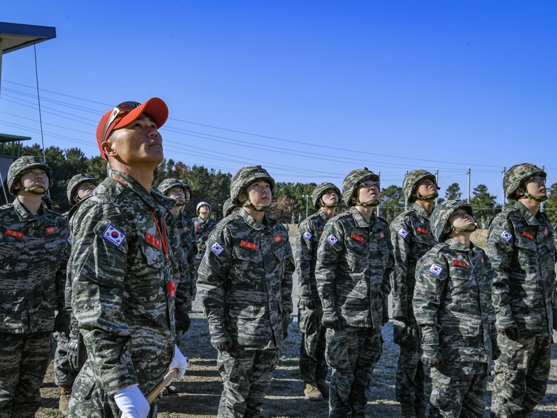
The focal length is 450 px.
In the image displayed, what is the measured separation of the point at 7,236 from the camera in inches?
166

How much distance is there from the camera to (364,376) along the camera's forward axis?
4.92 meters

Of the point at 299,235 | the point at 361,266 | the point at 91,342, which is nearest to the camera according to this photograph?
the point at 91,342

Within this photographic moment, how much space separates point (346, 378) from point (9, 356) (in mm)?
3356

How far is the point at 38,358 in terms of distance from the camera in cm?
429

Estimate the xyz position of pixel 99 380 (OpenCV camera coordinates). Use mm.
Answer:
(-843, 804, 2078)

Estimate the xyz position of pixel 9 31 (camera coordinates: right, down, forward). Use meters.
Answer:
(-4.65, -3.07, 7.59)

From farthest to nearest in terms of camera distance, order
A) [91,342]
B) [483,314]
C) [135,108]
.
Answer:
[483,314] → [135,108] → [91,342]

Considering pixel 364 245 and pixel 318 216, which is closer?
pixel 364 245

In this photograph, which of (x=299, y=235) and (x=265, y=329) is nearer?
(x=265, y=329)

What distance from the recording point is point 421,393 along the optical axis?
212 inches

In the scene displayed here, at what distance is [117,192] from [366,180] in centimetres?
360

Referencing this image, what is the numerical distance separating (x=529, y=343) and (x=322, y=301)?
2221 mm

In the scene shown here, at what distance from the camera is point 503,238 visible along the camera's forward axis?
16.6 ft

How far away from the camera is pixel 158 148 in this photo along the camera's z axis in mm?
2521

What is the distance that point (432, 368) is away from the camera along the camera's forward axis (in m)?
4.24

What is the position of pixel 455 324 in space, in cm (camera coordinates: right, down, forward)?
(162, 107, 413)

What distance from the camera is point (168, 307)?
2.46 metres

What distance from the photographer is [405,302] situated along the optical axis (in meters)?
5.61

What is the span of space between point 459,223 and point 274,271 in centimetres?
186

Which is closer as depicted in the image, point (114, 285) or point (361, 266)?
point (114, 285)

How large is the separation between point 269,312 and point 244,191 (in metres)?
1.26

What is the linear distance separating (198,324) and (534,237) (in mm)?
6838
